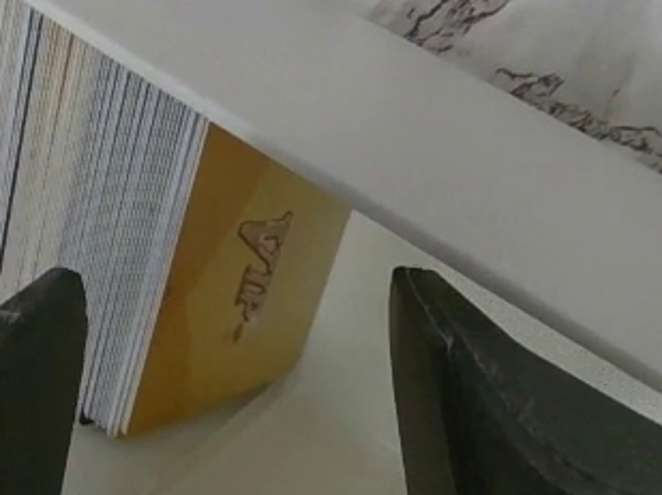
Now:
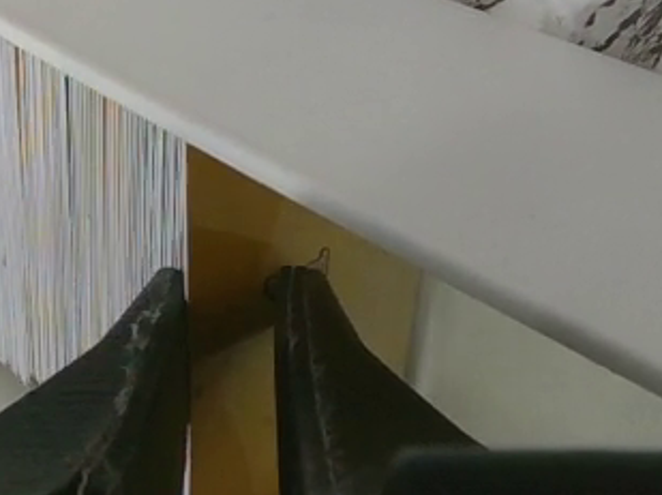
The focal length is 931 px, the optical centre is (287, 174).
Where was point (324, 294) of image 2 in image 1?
moved
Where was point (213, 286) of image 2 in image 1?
moved
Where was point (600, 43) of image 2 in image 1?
[427, 12]
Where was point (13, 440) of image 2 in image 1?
on the gripper
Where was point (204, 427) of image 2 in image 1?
moved
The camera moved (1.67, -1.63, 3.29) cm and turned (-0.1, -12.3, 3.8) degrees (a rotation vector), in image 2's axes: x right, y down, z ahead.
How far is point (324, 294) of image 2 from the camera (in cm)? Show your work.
In image 1: it moved, so can't triangulate
Depth ≈ 13.0 cm
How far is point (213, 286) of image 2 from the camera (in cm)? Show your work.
In image 1: it moved, so can't triangulate
Depth ≈ 13.0 cm
